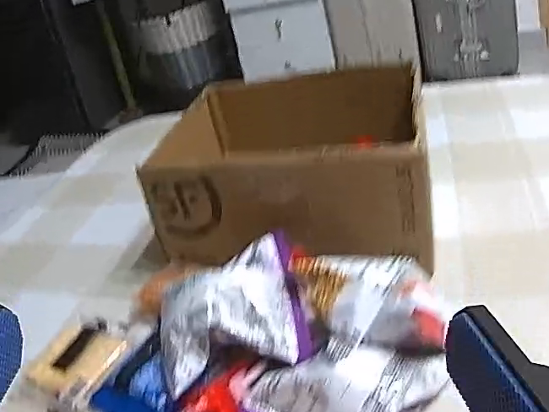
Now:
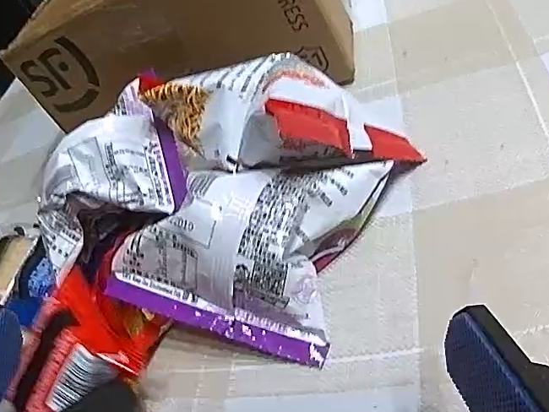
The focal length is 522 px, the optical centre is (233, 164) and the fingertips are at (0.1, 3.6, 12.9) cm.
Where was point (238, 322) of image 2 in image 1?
out of view
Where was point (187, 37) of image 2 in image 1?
[314, 212]
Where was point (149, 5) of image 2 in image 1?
[294, 179]
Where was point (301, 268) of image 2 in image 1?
out of view
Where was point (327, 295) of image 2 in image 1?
out of view
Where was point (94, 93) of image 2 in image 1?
[211, 227]
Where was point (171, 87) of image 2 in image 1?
[319, 265]
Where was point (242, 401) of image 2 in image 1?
out of view
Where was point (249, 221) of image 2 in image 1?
[376, 387]
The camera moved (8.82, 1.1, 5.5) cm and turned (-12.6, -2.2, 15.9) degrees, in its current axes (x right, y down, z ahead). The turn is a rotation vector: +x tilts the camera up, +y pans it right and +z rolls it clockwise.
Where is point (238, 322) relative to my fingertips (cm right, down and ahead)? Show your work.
In image 1: out of view, so can't triangulate
Depth by eye ≈ 18.6 cm
Right of the camera ≈ 0.2 cm
Down from the camera ≈ 5.8 cm
From the fingertips = (right, down, depth) - fingertips = (0.2, 5.8, 18.6) - (0.1, 3.6, 12.9) = (0.1, 2.2, 5.7) cm
Would closing now pinch that exact spot? no
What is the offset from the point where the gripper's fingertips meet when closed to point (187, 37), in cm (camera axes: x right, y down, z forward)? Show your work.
In image 1: (314, 212)
Lens distortion: small
With the camera's turn undone = (314, 212) rotated by (12.6, 2.2, -15.9) degrees = (329, 71)
Parallax in x = 329 - 187 = 142 px
Pixels from centre = 329 - 233 = 96 px
Depth = (focal length * move right - pixels from centre * move ahead) / parallax = (522 * 8.82 - 96 * 5.5) / 142 = (4604.04 - 528) / 142 = 4076.04 / 142 = 28.7 cm
Right of the camera ≈ -2.6 cm
Down from the camera ≈ -7.2 cm
From the fingertips = (right, down, depth) - fingertips = (-2.6, -7.2, 28.7) - (0.1, 3.6, 12.9) = (-2.7, -10.8, 15.8) cm
Would closing now pinch that exact spot? no
